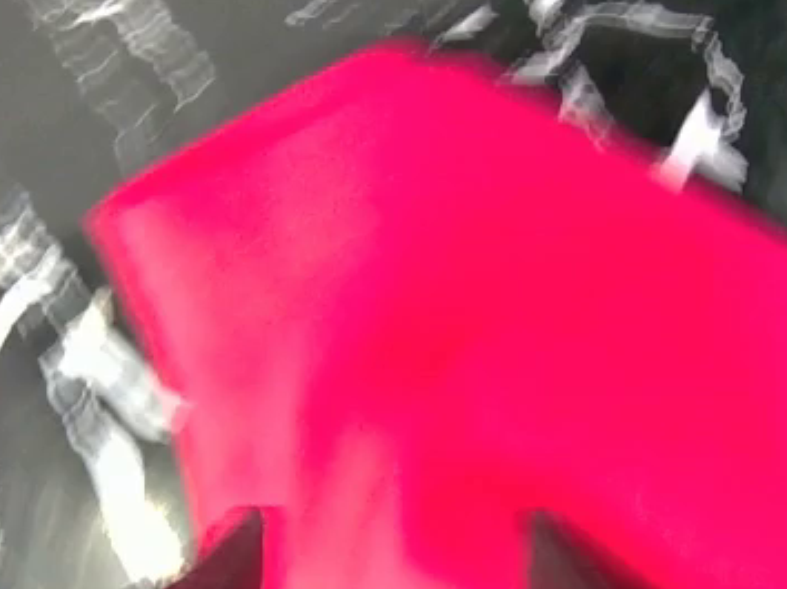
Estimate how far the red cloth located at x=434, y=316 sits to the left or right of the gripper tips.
Right by 0.3 in
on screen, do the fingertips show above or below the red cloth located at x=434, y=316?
Below
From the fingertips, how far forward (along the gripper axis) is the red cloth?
1.2 in
